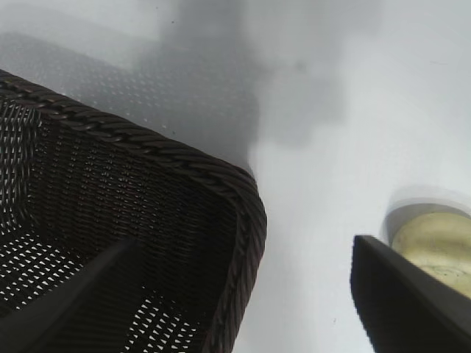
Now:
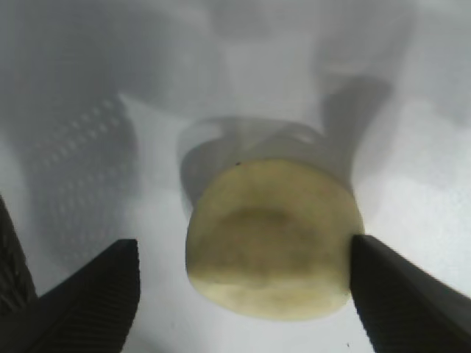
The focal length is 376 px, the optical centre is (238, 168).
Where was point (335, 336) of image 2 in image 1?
out of view
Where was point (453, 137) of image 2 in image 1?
out of view
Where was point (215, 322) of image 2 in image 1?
hidden
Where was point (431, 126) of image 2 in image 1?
out of view
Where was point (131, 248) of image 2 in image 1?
on the gripper
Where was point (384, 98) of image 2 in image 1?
out of view
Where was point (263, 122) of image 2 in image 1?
[451, 189]
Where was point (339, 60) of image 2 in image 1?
out of view
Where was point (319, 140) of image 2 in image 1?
out of view
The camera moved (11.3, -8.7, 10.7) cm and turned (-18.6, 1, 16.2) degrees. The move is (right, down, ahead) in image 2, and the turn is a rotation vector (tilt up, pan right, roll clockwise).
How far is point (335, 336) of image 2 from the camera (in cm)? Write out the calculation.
Same point in image 1: out of view, so can't triangulate
Depth by eye ≈ 16.3 cm
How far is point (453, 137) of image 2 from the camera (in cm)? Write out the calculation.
Same point in image 1: out of view, so can't triangulate
Depth by eye ≈ 11.6 cm
